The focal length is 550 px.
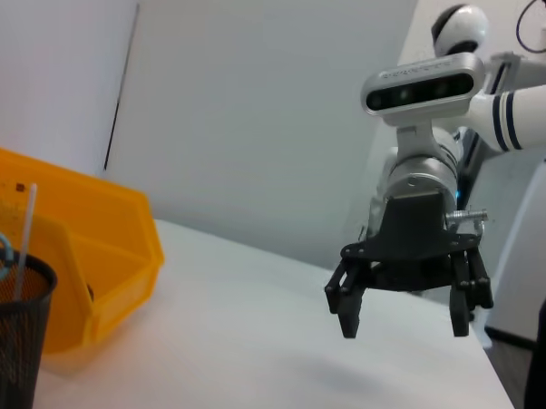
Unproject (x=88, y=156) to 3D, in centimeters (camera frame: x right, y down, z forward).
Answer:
(-26.9, -7.0, 80.2)

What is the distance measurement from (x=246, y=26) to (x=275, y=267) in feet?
1.16

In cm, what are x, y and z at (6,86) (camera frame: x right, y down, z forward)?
(-27.4, -12.2, 56.9)

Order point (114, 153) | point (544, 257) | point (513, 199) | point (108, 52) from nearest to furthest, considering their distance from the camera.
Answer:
point (108, 52) < point (114, 153) < point (513, 199) < point (544, 257)

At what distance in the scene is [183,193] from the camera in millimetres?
872

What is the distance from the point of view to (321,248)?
2.859ft

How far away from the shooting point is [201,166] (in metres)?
0.86

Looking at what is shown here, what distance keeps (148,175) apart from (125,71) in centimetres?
16.1

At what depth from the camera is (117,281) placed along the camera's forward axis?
52.5cm

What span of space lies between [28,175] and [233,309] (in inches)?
10.07

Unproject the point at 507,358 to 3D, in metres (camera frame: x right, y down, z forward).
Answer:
(0.926, 0.611, 2.224)

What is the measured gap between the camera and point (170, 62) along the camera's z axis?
826mm

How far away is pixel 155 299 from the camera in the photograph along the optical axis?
0.59m

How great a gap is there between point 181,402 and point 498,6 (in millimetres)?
2585

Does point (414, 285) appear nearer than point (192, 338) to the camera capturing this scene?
Yes

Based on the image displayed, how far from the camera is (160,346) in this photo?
1.641 ft

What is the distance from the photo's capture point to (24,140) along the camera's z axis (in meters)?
0.63

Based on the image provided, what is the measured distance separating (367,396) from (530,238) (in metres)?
2.08

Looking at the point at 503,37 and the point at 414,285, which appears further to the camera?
the point at 503,37

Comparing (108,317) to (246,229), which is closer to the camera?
(108,317)

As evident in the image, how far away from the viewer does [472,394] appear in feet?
1.92

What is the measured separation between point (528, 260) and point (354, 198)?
5.947ft

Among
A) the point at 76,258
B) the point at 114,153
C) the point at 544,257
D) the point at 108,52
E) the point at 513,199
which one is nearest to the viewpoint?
the point at 76,258
